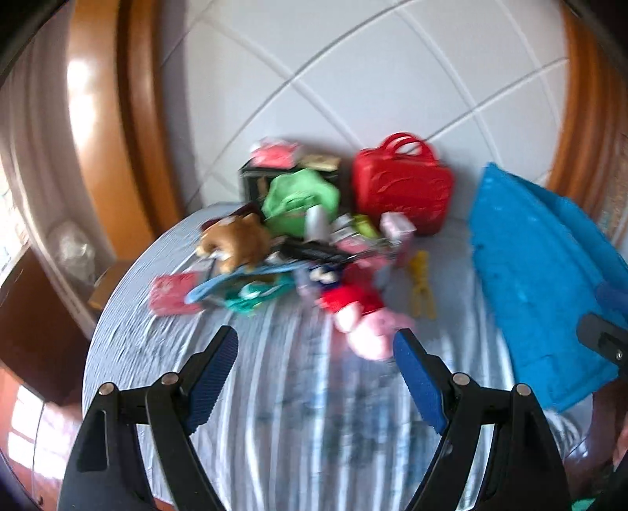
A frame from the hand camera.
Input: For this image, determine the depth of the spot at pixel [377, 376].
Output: 385 millimetres
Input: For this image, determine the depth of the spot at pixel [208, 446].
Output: 276 millimetres
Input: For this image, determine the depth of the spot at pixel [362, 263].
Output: 489 millimetres
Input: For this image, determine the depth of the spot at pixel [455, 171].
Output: 700 millimetres
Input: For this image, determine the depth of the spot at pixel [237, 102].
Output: 605 millimetres
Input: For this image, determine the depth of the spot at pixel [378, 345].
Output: 363 millimetres
